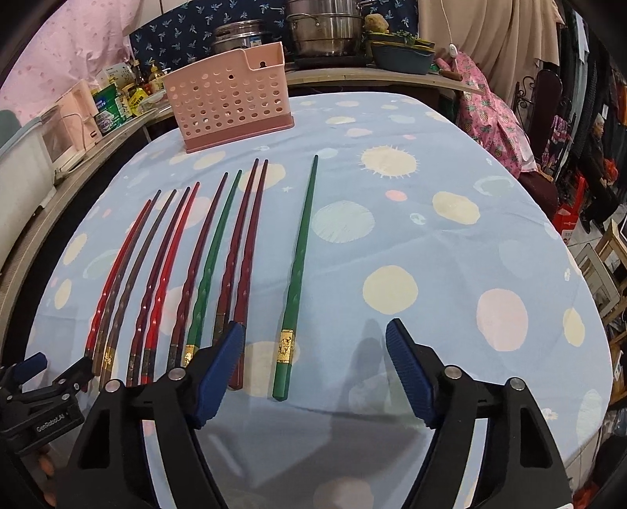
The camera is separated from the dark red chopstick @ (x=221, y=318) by 14.3cm.
